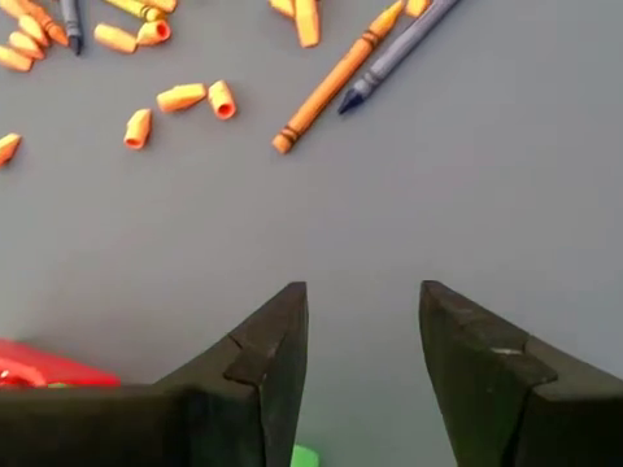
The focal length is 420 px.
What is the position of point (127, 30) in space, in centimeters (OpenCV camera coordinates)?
(-11.5, -12.7, 26.7)

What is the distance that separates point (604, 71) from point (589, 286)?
90mm

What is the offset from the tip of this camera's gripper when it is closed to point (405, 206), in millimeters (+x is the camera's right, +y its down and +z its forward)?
(28, -30, 81)

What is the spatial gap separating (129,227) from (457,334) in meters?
0.207

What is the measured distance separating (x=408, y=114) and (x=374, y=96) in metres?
0.020

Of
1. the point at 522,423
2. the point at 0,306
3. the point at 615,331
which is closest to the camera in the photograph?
the point at 522,423

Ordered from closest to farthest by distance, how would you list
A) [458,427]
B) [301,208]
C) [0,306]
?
1. [458,427]
2. [301,208]
3. [0,306]

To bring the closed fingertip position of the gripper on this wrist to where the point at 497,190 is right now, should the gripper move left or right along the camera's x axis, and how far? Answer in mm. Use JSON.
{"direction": "right", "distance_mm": 65}

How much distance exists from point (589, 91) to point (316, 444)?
0.191 meters

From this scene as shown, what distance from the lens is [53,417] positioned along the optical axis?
0.116 feet

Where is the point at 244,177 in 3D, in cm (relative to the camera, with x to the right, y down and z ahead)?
(-3.4, -2.9, 22.0)

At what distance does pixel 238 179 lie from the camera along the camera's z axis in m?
0.221

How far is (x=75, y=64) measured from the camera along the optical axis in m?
0.277

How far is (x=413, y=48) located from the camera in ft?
0.659

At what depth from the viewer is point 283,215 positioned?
0.686 feet

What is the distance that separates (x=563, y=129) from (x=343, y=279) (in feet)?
0.374

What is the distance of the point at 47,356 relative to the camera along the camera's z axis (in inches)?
8.95

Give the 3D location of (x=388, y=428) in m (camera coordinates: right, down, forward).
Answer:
(0.032, 0.082, 0.176)

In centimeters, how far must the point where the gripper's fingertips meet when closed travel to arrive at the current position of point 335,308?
8.5

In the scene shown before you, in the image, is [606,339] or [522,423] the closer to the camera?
[522,423]

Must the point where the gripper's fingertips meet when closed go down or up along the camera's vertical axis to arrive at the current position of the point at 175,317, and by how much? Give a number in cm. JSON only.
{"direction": "down", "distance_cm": 2.5}

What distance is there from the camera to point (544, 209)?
0.170 m

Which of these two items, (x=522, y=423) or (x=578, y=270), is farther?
(x=578, y=270)

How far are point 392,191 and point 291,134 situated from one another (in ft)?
0.188

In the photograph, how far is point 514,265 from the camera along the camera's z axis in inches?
6.69

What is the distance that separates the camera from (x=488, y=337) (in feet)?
0.239

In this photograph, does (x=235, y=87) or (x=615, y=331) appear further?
(x=235, y=87)
